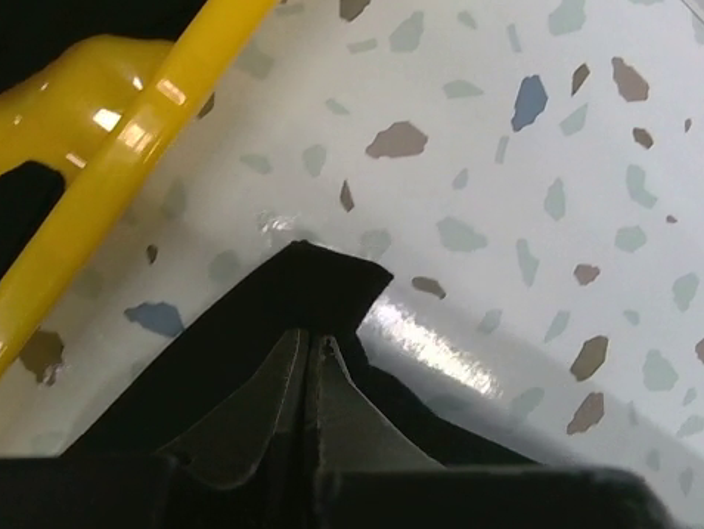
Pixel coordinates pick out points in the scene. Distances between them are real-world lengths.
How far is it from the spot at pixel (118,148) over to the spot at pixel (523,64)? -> approximately 151 millimeters
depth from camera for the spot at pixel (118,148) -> approximately 127 millimeters
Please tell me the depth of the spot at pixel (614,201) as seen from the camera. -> approximately 226 millimeters
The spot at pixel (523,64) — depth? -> approximately 212 millimeters
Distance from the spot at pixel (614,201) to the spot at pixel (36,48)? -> approximately 208 millimeters
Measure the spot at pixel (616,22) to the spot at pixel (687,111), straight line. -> approximately 47 millimeters
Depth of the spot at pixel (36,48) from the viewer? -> approximately 162 millimeters
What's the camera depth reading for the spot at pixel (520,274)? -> approximately 220 millimeters
